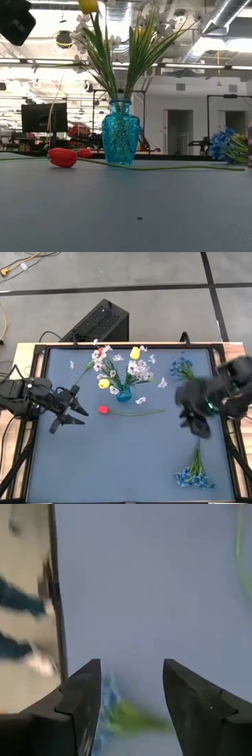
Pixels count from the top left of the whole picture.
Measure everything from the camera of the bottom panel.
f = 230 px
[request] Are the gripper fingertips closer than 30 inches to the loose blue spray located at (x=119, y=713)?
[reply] yes
